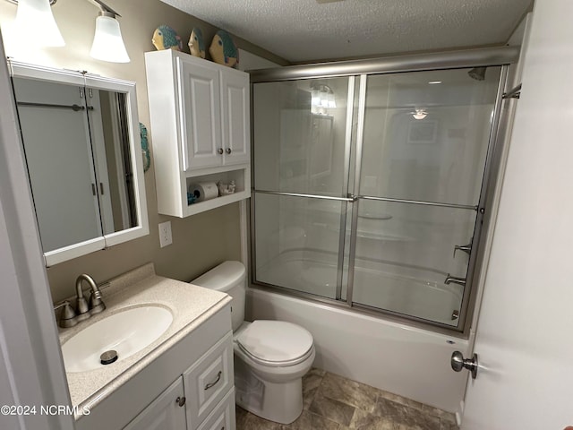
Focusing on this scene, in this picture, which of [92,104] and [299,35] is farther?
[299,35]

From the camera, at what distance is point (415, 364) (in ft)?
6.37

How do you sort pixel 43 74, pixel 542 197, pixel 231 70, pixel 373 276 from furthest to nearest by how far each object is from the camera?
pixel 373 276, pixel 231 70, pixel 43 74, pixel 542 197

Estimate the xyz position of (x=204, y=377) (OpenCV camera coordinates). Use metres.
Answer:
(-0.34, 0.68, 1.29)

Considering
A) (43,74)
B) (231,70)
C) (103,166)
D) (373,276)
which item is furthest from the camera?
(373,276)

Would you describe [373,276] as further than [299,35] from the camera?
Yes

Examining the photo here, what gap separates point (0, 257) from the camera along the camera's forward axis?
0.36 metres

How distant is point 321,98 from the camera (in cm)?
238

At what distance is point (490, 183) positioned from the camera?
5.52 ft

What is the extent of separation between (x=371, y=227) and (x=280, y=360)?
55.4 inches

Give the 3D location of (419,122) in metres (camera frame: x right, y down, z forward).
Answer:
(0.97, -0.67, 2.26)

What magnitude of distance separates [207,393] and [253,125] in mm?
1698

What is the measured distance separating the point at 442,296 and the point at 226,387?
5.35 feet

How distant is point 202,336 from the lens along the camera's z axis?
1.25 meters

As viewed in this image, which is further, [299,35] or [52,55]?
[299,35]

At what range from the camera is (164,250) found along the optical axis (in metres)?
1.69

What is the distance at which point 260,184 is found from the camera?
244 centimetres

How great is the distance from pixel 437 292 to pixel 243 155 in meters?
1.75

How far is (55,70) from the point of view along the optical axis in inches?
42.4

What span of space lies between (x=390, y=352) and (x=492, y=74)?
5.80 feet

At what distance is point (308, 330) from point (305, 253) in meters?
0.75

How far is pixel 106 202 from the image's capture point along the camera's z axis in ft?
4.32

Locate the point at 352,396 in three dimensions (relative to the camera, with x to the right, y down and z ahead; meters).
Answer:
(0.43, 1.18, 2.02)
